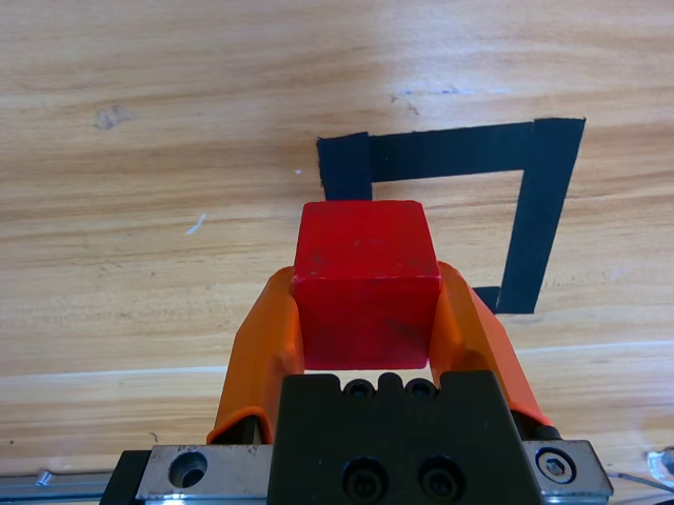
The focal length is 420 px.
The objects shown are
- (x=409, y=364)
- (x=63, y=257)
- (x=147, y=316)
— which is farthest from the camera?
(x=147, y=316)

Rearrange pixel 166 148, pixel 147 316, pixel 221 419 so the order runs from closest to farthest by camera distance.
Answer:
1. pixel 221 419
2. pixel 166 148
3. pixel 147 316

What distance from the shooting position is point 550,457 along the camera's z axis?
72mm

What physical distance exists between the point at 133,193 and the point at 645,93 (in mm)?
204

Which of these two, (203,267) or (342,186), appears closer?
(342,186)

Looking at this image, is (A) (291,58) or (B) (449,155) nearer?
(A) (291,58)

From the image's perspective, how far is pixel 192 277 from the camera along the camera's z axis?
0.664 ft

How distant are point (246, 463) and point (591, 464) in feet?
0.195

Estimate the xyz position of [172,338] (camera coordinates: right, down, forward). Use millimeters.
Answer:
(-91, 46, 228)

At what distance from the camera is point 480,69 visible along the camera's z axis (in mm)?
146

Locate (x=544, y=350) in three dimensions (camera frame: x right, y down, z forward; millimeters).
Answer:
(118, 54, 233)

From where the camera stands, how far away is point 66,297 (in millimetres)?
211

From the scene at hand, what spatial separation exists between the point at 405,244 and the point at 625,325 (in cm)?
17.4

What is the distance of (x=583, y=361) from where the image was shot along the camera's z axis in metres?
0.238

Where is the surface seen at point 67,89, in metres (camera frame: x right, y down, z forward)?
(-0.099, -0.061, 0.151)

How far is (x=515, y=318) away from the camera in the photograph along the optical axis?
0.218 m

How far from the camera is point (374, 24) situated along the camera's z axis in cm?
13.8

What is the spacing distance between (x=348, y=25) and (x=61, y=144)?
121 millimetres

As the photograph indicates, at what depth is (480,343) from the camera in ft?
0.320

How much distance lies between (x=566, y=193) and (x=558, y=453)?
0.437 ft

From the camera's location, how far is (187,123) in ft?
0.519

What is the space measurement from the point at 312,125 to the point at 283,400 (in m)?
0.115
